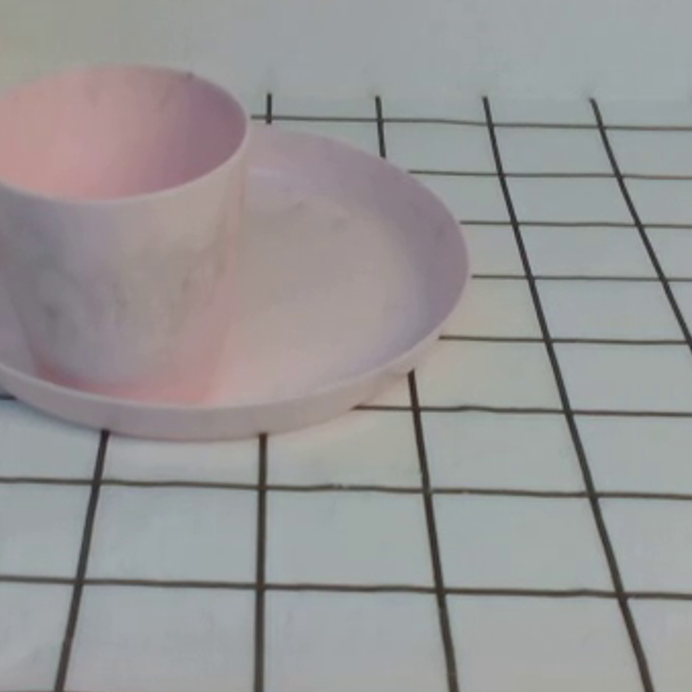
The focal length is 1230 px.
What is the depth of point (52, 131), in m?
0.406
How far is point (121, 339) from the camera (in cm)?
38.7
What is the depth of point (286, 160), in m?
0.528
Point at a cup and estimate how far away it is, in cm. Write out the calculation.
Pixel: (107, 168)
Endpoints: (86, 387), (115, 68)
Size in the image = √((115 − 86)² + (387 − 68)²) = 320 px
Actual size ≈ 10.5 cm
Depth = focal length × actual size / size in the image = 1230 × 10.5 / 320 = 40.4 cm
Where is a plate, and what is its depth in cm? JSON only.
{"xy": [352, 280], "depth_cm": 47.4}
